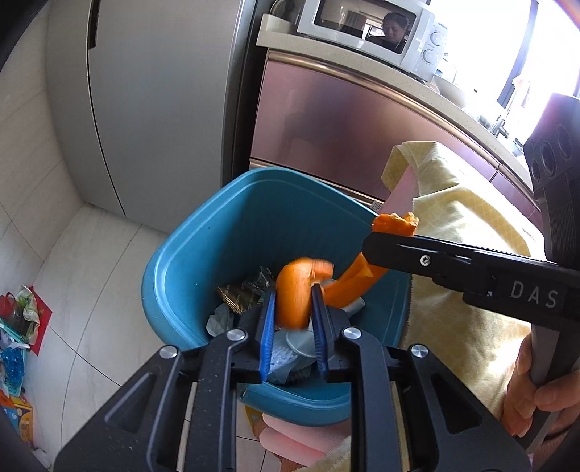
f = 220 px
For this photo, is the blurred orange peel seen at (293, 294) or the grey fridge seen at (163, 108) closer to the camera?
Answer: The blurred orange peel is closest.
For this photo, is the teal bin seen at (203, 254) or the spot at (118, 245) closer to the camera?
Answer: The teal bin seen at (203, 254) is closest.
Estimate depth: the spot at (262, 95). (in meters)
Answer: About 0.468 m.
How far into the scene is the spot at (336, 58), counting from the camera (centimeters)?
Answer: 36.5 cm.
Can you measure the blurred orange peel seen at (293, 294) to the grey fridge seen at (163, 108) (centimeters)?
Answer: Roughly 56.6 cm in a straight line.
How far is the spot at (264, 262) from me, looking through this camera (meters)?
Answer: About 0.302 m.
